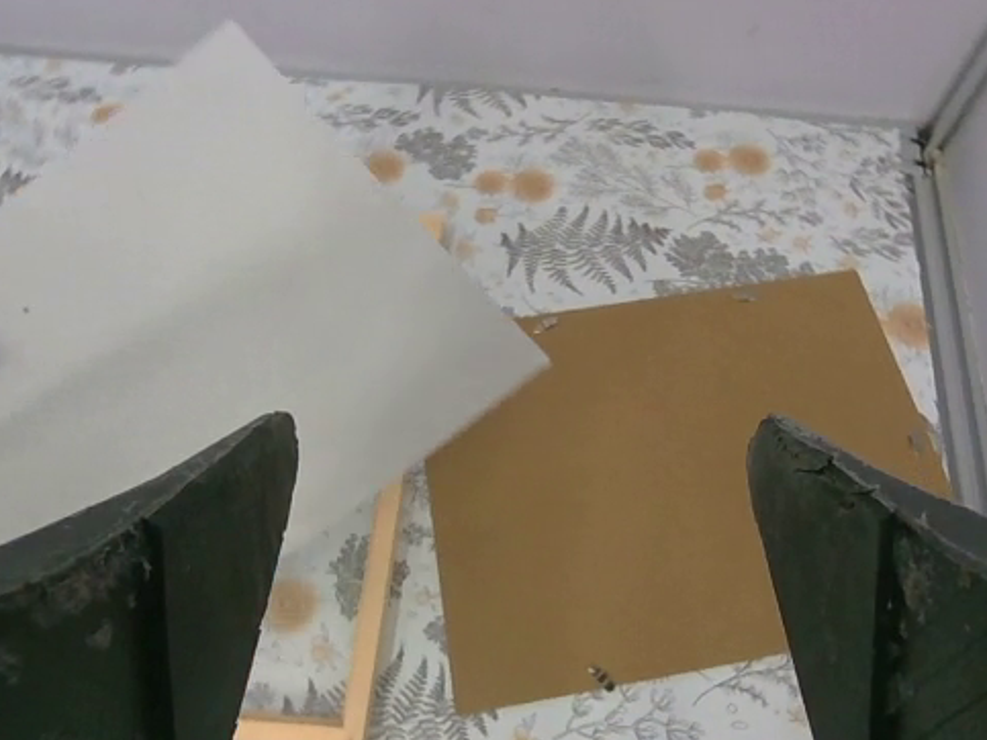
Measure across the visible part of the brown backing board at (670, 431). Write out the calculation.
True span ~ 29.9 cm
Opposite edges: (646, 301), (715, 665)
Span in the image = sqrt((715 - 646)**2 + (665 - 301)**2) = 370 px
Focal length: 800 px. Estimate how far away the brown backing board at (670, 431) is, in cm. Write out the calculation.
Depth = focal length * true span / span in the image = 800 * 29.9 / 370 = 64.6 cm
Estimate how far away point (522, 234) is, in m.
0.742
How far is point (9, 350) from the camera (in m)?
0.281
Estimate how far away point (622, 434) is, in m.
0.647
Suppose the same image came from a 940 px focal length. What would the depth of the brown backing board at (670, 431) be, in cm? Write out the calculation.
Depth = focal length * true span / span in the image = 940 * 29.9 / 370 = 76.0 cm
